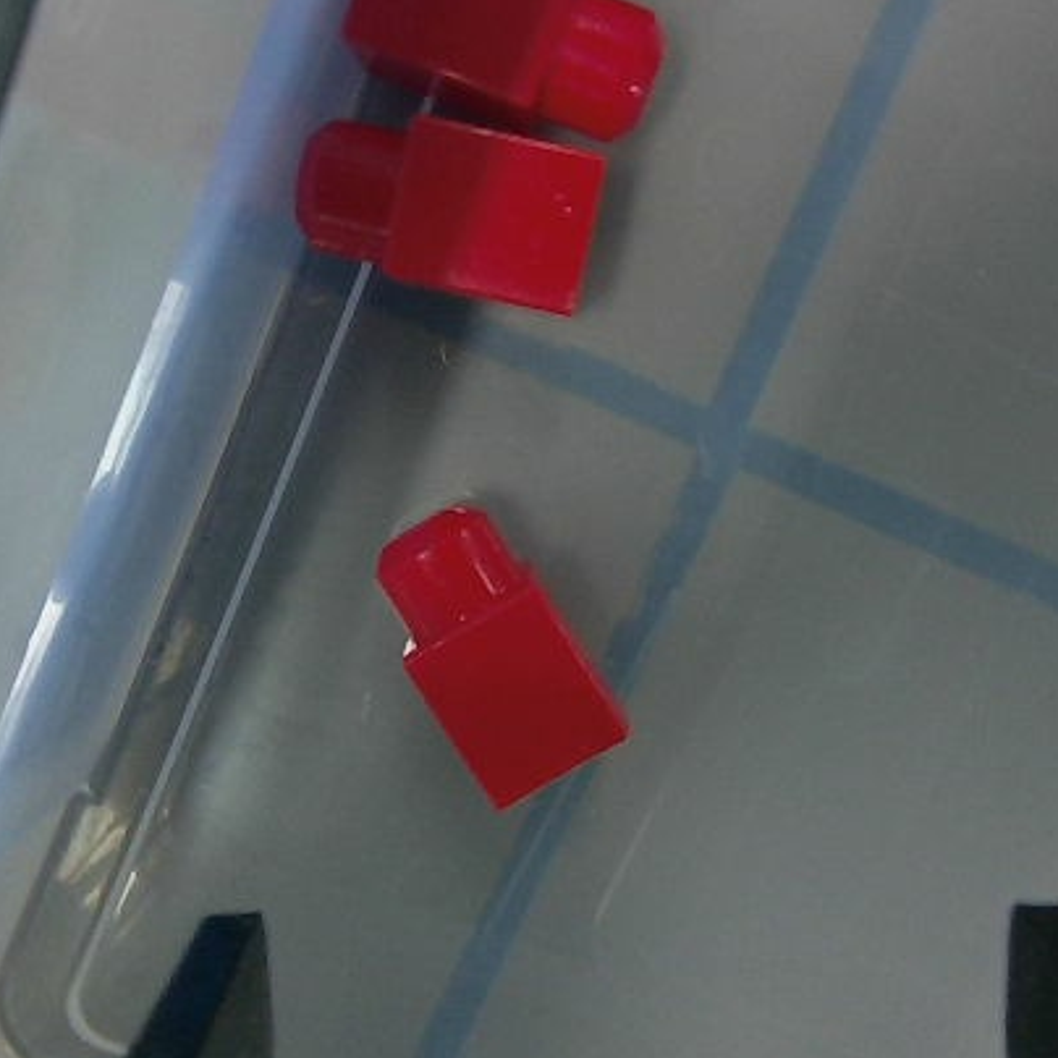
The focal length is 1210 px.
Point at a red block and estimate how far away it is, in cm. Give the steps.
Position in the image: (496, 663)
Edge pixels: (409, 532), (566, 771)
Size in the image = √((566 − 409)² + (771 − 532)²) = 286 px
Physical size ≈ 5.7 cm
Depth = focal length × physical size / size in the image = 1210 × 5.7 / 286 = 24.1 cm
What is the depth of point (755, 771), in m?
0.281
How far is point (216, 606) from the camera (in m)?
0.271
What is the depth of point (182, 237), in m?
0.189
